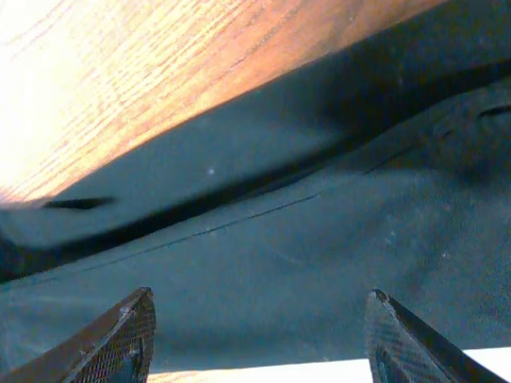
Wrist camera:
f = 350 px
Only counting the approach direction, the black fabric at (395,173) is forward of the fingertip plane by 104 millimetres.
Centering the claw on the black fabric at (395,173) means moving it 73 millimetres right and 1 millimetre up.
